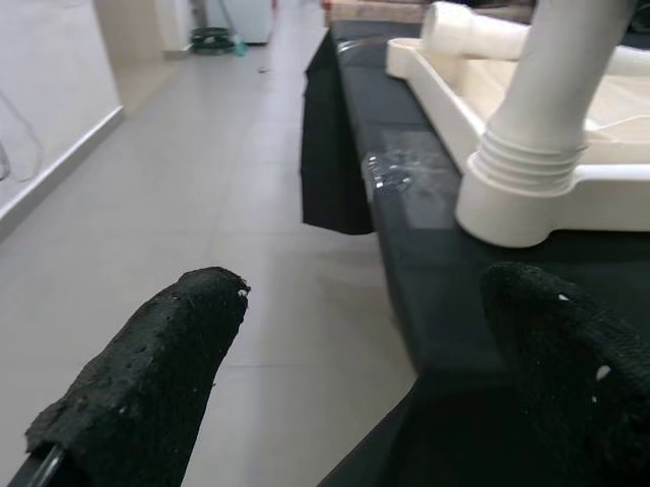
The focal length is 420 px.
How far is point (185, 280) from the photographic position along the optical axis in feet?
0.29

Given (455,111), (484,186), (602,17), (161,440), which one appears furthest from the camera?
(455,111)

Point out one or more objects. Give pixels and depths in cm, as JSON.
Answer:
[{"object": "round ribbed socket", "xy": [523, 194], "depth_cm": 21.6}]

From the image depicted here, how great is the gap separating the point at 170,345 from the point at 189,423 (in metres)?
0.01

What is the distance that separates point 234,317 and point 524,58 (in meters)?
0.19

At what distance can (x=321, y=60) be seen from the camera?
815 mm

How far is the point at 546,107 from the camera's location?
19.6 cm

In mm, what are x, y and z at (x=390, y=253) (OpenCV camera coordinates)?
(37, 5, 247)

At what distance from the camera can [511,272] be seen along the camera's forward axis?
0.09m

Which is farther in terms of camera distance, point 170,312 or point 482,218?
point 482,218

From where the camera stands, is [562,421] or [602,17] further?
[602,17]

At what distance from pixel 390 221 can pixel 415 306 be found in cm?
7.6

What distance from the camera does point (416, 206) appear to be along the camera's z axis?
0.28 m

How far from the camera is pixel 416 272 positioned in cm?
23.0

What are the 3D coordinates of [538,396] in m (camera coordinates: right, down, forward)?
(0.039, 0.028, 0.077)

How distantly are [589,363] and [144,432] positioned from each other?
6.8 cm

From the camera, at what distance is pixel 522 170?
0.695 feet

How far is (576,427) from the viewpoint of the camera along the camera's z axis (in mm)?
67
